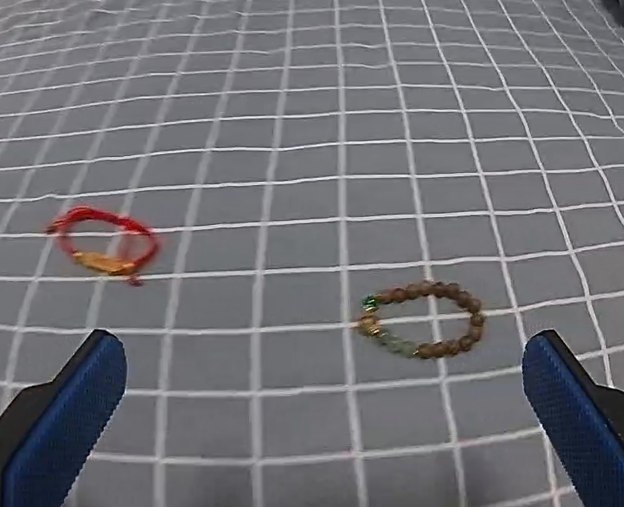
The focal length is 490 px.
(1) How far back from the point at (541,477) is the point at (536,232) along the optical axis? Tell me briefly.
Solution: Roughly 3.3 in farther from the camera.
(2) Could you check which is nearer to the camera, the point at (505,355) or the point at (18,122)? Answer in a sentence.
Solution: Pretty sure it's the point at (505,355).
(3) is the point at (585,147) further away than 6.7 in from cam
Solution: yep
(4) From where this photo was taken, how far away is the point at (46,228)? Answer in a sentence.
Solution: I'd estimate 12.3 in.
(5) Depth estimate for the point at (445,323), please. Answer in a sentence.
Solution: That's 10.5 in.
